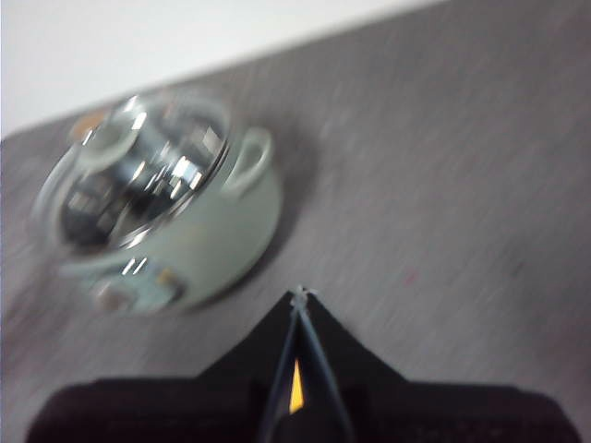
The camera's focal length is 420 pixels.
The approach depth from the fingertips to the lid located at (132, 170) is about 0.368 meters.
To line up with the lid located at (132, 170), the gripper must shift left.
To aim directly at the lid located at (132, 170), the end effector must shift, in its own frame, down.
